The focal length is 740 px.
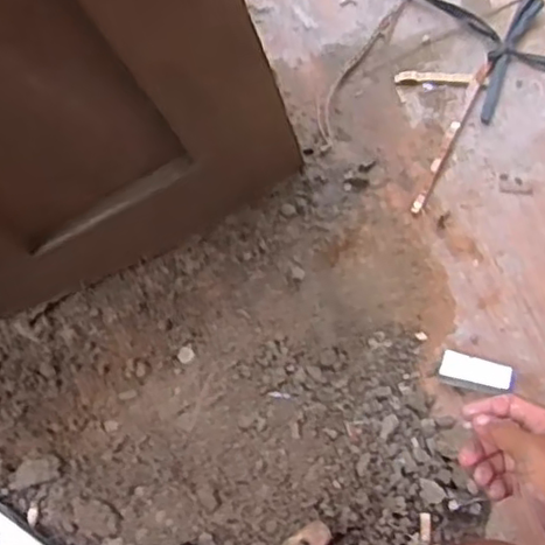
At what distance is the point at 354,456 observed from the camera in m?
0.667

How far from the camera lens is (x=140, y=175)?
69.2 centimetres

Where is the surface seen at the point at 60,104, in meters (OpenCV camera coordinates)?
(-0.149, -0.117, 0.551)

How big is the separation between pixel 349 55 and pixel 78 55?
0.399 m

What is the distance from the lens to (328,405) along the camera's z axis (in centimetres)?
70.5

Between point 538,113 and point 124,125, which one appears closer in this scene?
point 124,125

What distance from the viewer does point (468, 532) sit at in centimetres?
66.8

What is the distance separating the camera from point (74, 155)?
62.0 centimetres

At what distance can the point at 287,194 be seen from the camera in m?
0.795

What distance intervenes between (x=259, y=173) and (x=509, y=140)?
0.878ft

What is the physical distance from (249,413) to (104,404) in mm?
149

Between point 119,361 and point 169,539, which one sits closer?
point 169,539

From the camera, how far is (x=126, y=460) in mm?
698

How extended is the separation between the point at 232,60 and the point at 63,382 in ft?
1.230

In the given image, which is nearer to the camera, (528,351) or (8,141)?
(8,141)

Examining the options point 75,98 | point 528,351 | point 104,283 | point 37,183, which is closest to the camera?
point 75,98

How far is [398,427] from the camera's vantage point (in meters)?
0.700

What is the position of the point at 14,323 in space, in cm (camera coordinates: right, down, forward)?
(-26.2, 5.4, 78.3)

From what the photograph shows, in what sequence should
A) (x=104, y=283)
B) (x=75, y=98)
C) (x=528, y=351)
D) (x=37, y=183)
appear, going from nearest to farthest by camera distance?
(x=75, y=98), (x=37, y=183), (x=528, y=351), (x=104, y=283)

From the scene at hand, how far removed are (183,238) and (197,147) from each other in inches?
5.55

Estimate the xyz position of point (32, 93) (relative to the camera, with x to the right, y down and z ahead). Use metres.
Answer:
(-0.161, -0.119, 0.529)

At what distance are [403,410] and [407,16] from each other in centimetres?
43.4

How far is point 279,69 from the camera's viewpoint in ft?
2.800
